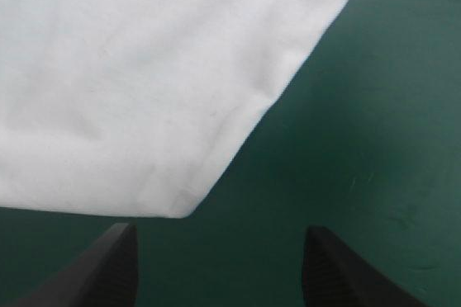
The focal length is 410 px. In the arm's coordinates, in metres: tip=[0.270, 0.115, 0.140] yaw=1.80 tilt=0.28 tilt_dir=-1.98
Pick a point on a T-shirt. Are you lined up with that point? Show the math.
T-shirt: pixel (118, 75)
Spot straight below the gripper: (249, 194)
Error right in the image ≈ -0.059 m
Error up in the image ≈ 0.051 m
Image right, in the arm's axes = (cos(yaw), sin(yaw)) = (cos(1.80), sin(1.80)) = (-0.227, 0.974)
Image up, in the arm's axes = (-sin(yaw), cos(yaw)) = (-0.974, -0.227)
Move = error right × image right + error up × image up = -0.059 × (-0.227, 0.974) + 0.051 × (-0.974, -0.227) = (-0.036, -0.069) m
New position = tip + move = (0.270, 0.115) + (-0.036, -0.069) = (0.234, 0.046) m
Distance to move = √((-0.036)² + (-0.069)²) = 0.078 m
Lined up (within 0.02 m)? 0.078 ≥ 0.02, so no
